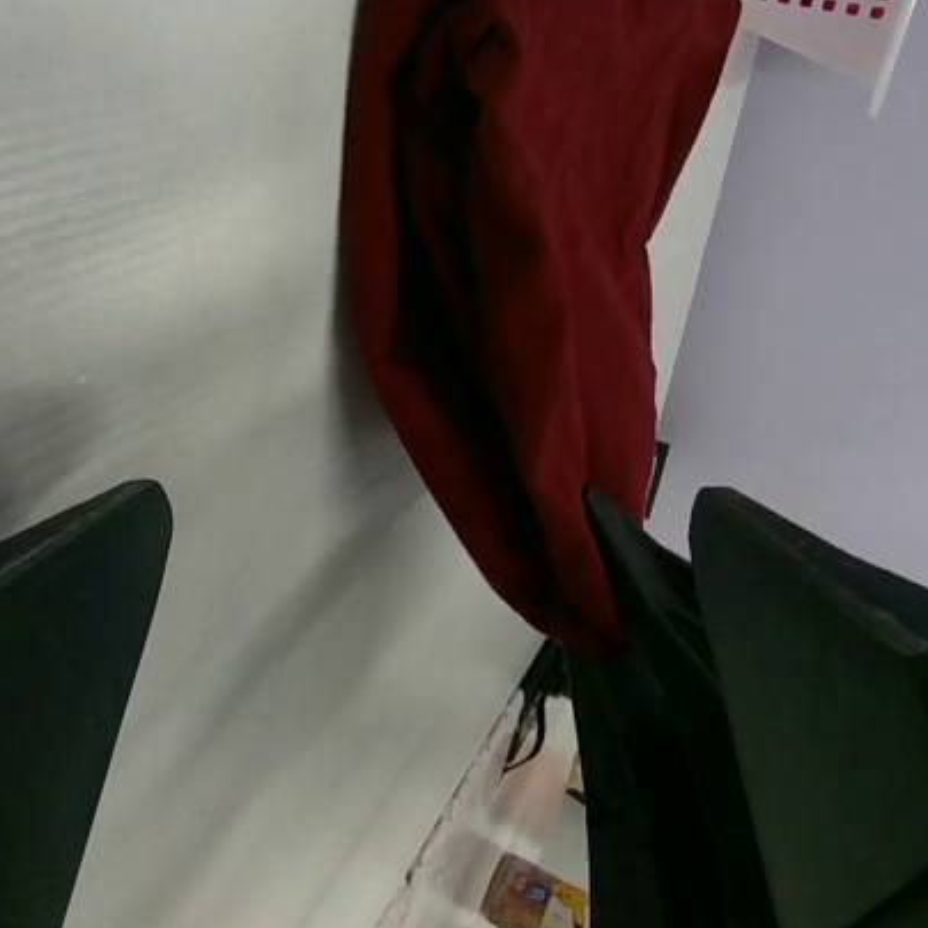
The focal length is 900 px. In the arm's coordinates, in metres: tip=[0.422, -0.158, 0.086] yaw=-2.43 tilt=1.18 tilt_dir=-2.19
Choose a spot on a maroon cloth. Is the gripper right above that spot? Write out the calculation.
Maroon cloth: at (540, 56)
Spot straight below the gripper: (159, 416)
Gap right in the picture ≈ 0.124 m
Gap up in the picture ≈ 0.034 m
Picture right, in the arm's axes = (cos(yaw), sin(yaw)) = (cos(-2.43), sin(-2.43)) = (-0.757, -0.653)
Picture up, in the arm's axes = (-sin(yaw), cos(yaw)) = (0.653, -0.757)
Move = gap right · picture right + gap up · picture up = 0.124 · (-0.757, -0.653) + 0.034 · (0.653, -0.757) = (-0.072, -0.107) m
New position = tip + move = (0.422, -0.158) + (-0.072, -0.107) = (0.350, -0.265) m
Length of the move = √((-0.072)² + (-0.107)²) = 0.129 m
Lined up (within 0.02 m)? 0.129 ≥ 0.02, so no
